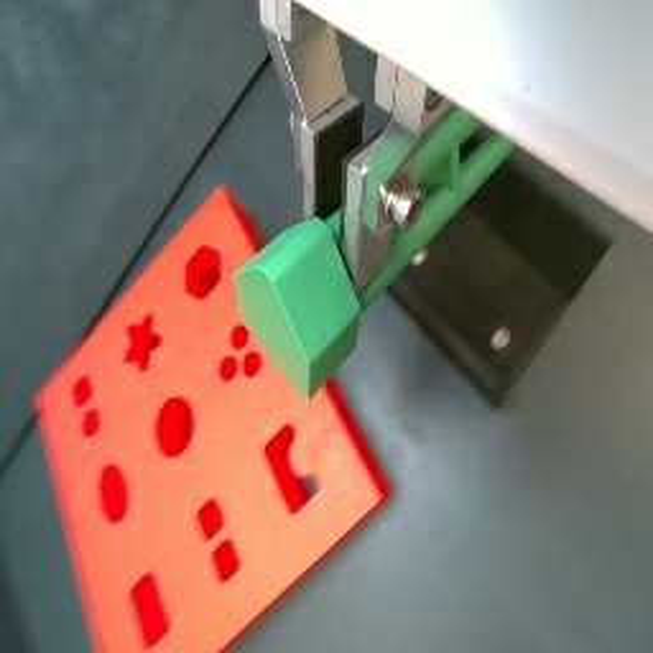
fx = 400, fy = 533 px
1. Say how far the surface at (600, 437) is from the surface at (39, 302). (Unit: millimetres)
Approximately 493 millimetres.
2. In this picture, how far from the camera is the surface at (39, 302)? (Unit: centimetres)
Approximately 39.9 centimetres.
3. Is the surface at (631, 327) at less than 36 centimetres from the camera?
Yep.
